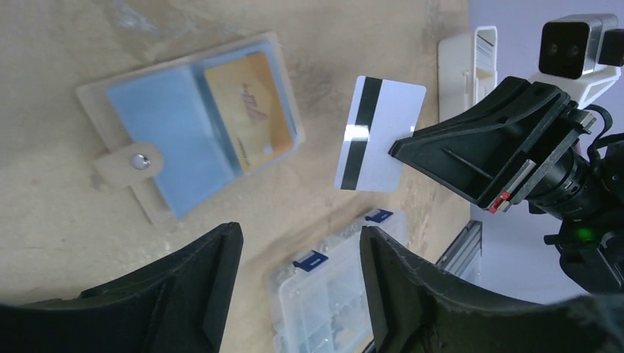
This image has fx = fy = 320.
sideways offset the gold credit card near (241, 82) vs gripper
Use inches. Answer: 2.0 inches to the left
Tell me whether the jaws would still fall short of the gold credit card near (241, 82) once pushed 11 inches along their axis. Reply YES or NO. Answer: NO
